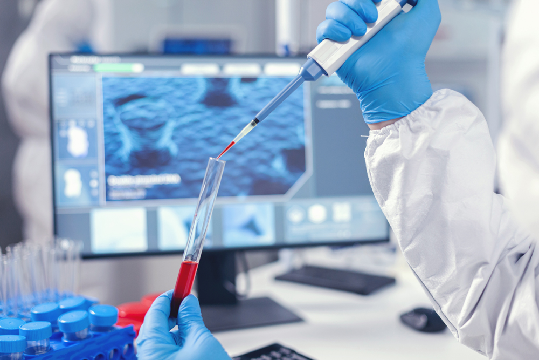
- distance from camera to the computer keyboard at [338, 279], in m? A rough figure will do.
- 1.03 m.
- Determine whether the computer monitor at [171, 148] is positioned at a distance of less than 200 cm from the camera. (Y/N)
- Y.
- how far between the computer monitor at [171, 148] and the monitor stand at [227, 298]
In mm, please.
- 266 mm.
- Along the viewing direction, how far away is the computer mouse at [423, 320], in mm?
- 809 mm.
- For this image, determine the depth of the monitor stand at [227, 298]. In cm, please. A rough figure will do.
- 91 cm.
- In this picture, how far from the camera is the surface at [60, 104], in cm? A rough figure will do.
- 84 cm.
